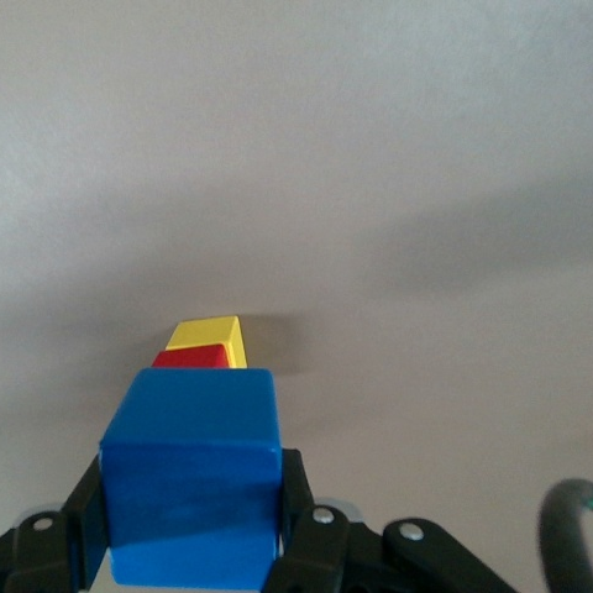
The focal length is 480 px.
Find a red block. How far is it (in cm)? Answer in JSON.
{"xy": [201, 357], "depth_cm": 31.9}
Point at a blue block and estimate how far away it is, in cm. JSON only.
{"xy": [190, 457], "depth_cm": 13.0}
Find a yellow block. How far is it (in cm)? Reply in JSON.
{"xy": [215, 330], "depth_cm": 35.9}
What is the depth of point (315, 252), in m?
0.355
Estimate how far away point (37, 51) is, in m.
0.330
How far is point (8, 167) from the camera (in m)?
0.362
